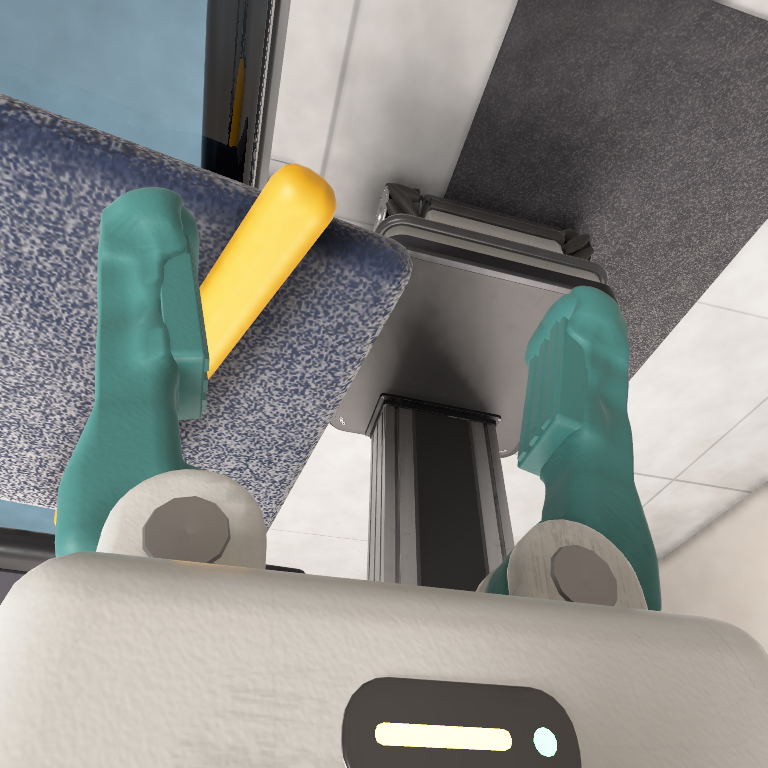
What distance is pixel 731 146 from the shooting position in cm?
95.9

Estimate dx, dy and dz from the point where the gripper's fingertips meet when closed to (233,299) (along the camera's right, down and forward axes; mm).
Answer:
(-59, -12, 105)

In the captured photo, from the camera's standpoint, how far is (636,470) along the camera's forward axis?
1669 millimetres

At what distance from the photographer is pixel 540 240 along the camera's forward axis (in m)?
0.971

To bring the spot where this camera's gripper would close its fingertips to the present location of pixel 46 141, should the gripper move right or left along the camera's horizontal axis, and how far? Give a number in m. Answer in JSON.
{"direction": "left", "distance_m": 0.121}

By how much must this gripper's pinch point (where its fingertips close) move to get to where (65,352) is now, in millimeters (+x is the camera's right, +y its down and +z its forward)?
(-154, 6, 155)

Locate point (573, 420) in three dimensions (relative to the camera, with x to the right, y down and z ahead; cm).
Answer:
(3.2, 0.6, 9.6)

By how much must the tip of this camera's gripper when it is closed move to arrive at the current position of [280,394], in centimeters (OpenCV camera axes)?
(-5.3, 2.7, 17.9)

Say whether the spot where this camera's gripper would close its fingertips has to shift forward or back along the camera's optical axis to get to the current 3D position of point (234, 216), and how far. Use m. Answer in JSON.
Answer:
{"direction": "forward", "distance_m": 0.104}

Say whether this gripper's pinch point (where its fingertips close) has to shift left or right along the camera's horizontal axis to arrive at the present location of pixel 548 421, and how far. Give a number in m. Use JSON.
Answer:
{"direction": "right", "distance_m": 0.029}

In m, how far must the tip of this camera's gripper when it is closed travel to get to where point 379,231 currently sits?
0.798

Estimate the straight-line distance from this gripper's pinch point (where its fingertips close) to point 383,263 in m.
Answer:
0.127

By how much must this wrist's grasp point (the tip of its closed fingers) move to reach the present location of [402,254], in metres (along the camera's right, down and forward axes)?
(0.009, -0.035, 0.128)

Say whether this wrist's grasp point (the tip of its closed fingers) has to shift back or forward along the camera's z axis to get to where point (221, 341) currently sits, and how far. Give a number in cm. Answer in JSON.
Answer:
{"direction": "forward", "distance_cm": 12.2}

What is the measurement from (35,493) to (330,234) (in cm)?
27.6

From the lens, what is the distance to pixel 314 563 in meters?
2.090

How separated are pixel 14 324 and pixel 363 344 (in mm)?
162

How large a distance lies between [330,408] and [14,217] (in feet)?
0.543

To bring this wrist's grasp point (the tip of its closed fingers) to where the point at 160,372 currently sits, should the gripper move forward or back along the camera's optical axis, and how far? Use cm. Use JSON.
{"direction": "back", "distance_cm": 4.1}

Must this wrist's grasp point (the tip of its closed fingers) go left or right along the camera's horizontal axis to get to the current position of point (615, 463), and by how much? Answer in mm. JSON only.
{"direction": "right", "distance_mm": 39}
